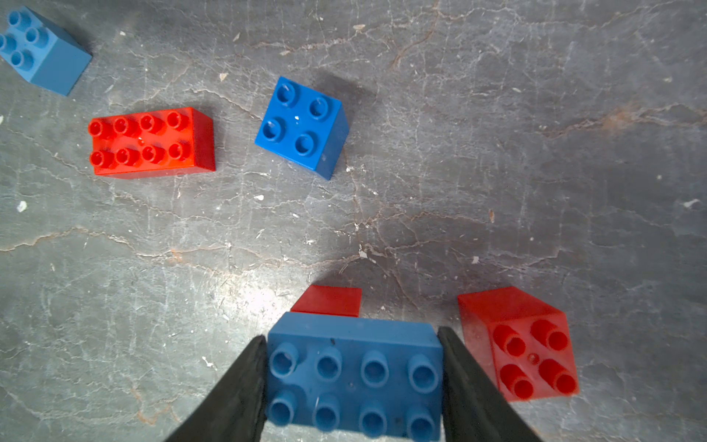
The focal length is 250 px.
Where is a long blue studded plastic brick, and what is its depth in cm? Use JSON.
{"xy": [354, 376], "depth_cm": 9.1}
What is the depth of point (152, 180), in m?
0.16
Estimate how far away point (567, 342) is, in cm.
10.0
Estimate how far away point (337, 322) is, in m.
0.10
